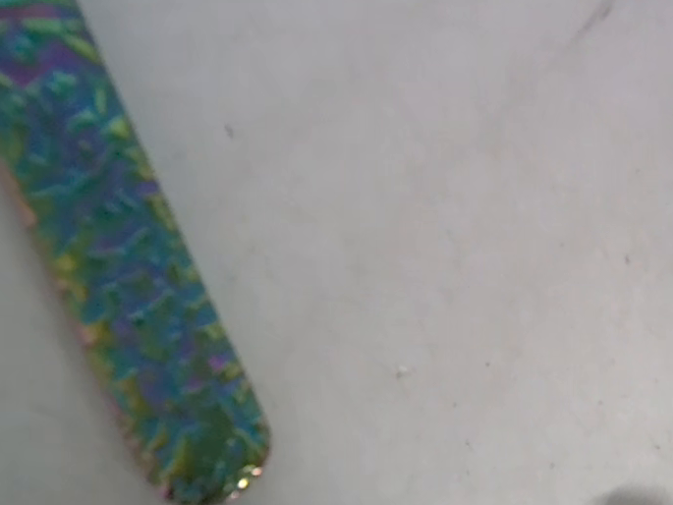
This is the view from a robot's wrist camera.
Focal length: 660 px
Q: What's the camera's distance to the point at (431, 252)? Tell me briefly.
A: 88 mm.
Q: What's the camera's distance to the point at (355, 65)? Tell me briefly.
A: 86 mm.
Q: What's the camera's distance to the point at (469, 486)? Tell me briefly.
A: 89 mm.
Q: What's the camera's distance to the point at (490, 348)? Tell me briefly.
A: 91 mm.
